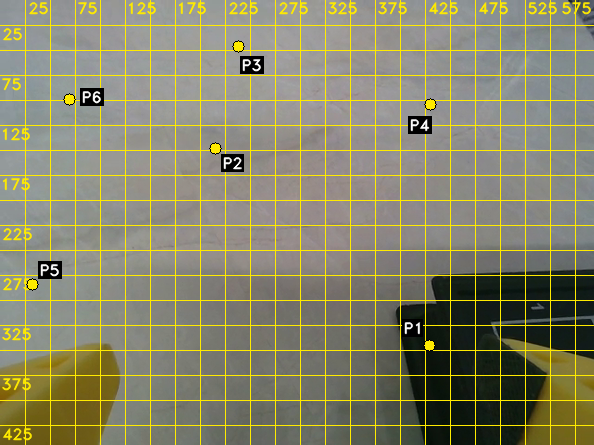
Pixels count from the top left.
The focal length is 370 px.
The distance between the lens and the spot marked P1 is 154mm.
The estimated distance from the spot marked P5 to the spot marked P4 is 253mm.
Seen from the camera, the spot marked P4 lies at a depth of 250mm.
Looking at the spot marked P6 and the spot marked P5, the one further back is the spot marked P6.
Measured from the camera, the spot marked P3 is 259mm away.
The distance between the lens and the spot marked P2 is 210mm.
